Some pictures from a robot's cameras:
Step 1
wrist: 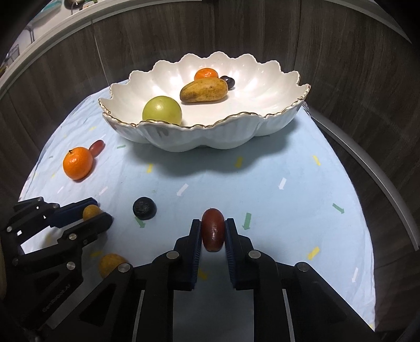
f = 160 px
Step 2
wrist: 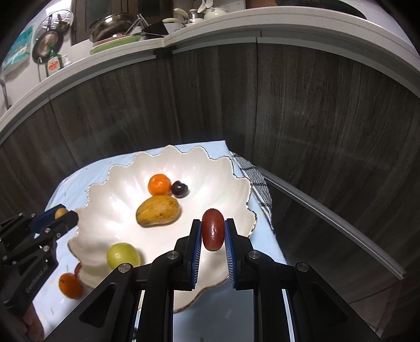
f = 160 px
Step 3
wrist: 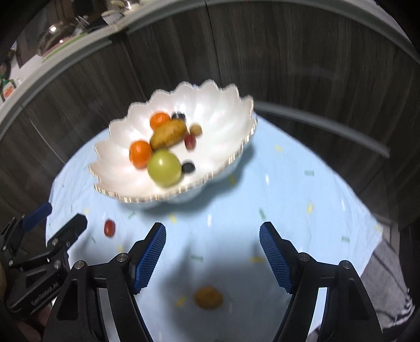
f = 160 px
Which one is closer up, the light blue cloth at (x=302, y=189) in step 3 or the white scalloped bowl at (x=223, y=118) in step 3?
Going with the light blue cloth.

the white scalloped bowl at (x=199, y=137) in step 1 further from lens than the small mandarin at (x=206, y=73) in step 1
No

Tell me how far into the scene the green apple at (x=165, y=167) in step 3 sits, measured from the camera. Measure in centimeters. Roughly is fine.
Its depth is about 20 cm.

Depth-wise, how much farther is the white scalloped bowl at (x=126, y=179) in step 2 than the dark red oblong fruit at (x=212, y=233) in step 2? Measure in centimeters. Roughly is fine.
Something like 18 cm.

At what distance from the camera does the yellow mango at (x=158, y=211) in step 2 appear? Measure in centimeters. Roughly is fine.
It's 23 cm away.

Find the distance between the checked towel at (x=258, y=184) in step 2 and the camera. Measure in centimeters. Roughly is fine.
Roughly 31 cm.

